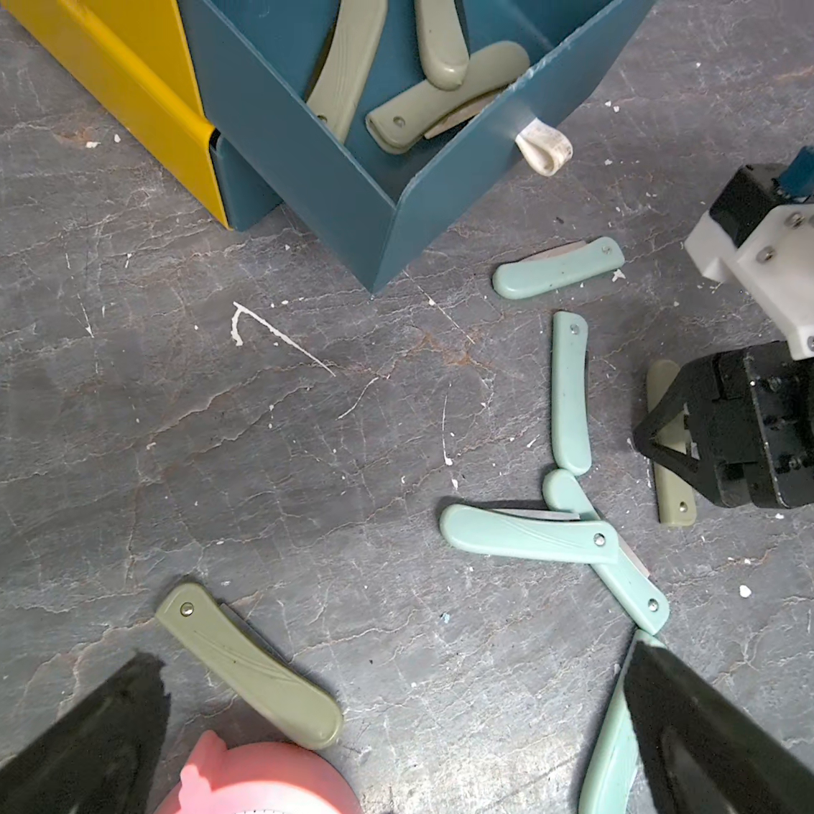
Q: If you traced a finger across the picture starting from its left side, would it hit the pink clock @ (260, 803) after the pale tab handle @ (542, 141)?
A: no
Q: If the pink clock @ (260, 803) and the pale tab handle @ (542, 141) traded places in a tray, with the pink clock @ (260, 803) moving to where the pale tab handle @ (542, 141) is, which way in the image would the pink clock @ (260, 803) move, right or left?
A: right
